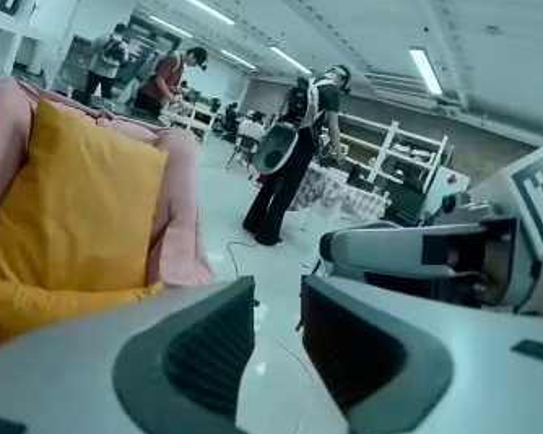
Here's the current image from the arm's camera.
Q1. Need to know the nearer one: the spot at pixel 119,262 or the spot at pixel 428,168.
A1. the spot at pixel 119,262

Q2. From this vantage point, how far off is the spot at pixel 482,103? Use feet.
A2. 10.1 feet

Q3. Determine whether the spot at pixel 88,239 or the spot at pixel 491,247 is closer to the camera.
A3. the spot at pixel 491,247

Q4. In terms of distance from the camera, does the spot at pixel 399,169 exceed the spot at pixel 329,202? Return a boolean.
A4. true

